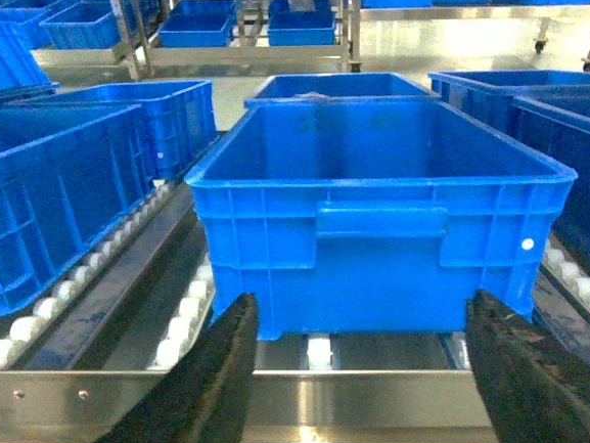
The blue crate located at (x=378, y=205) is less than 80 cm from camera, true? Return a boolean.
true
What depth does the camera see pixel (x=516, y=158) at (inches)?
roughly 16.2 in
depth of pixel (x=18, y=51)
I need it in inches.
roughly 41.3 in
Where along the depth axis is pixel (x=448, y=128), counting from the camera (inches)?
roughly 25.1 in
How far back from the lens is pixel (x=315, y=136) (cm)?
roughly 73.2 cm
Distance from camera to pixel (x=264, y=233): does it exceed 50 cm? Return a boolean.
false
